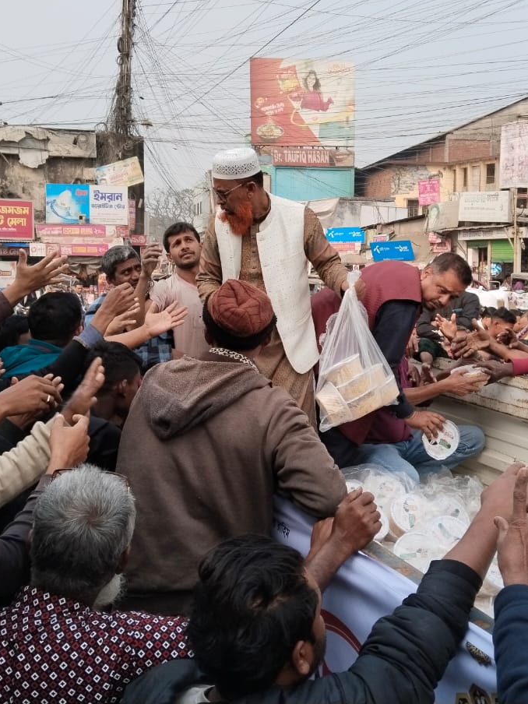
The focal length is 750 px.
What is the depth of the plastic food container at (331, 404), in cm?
322.7
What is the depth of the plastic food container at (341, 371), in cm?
323.2
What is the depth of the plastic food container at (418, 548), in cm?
237.7
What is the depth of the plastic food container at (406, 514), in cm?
263.3
